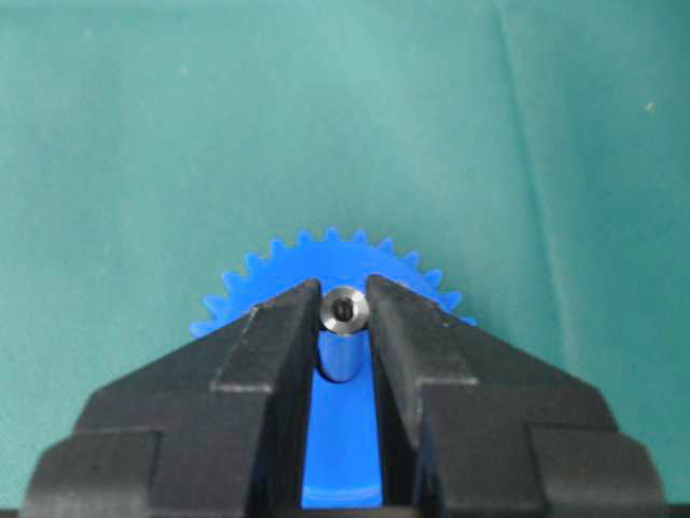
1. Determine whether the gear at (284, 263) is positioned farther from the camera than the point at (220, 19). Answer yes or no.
no
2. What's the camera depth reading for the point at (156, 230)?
about 0.245 m
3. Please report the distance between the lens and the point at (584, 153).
about 0.257 m
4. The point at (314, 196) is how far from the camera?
about 0.247 m
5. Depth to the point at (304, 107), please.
about 0.257 m
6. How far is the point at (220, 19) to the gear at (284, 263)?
about 0.118 m
